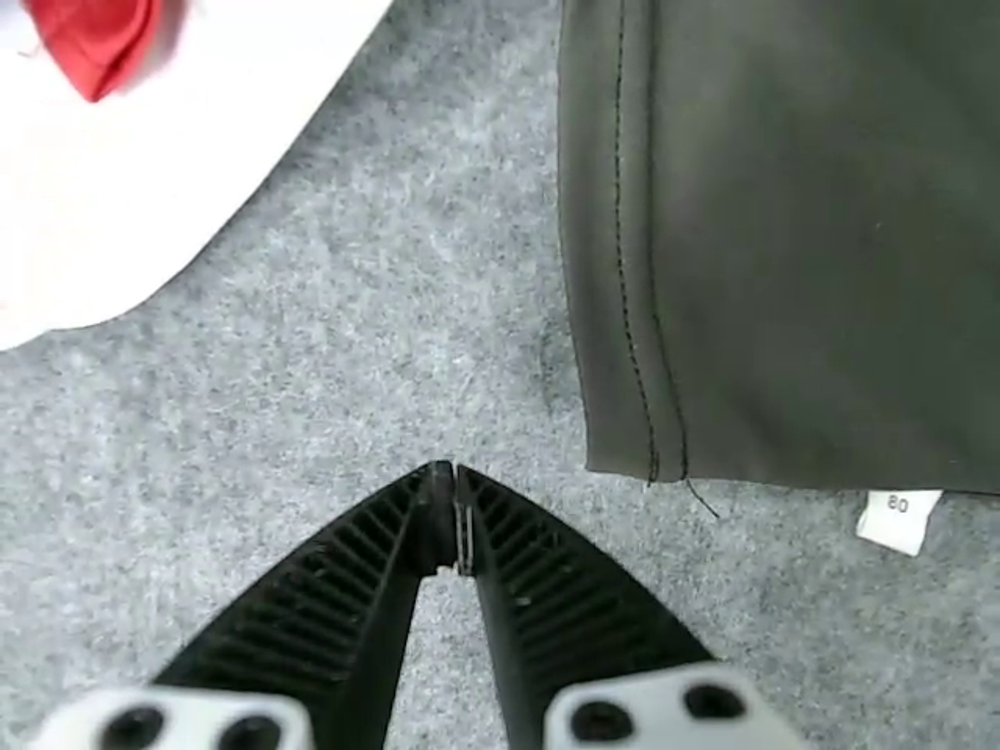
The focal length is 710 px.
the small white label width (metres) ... 0.015
